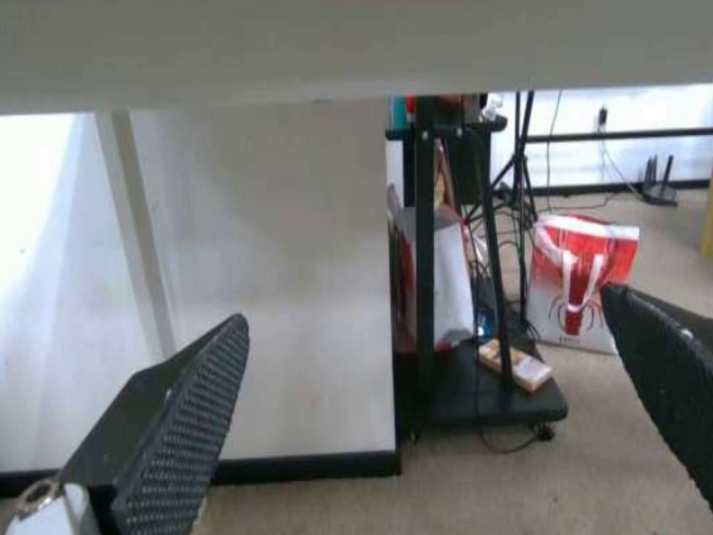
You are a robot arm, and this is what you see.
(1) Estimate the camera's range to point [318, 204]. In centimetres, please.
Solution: About 83.0 cm.
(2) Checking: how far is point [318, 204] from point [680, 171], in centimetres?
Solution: They're about 294.9 cm apart.
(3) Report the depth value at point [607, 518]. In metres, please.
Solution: Point [607, 518] sits about 0.832 m away.
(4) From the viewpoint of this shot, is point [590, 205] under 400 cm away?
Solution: yep
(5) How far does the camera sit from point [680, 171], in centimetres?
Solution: 274.8 cm.
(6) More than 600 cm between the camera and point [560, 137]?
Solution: nope
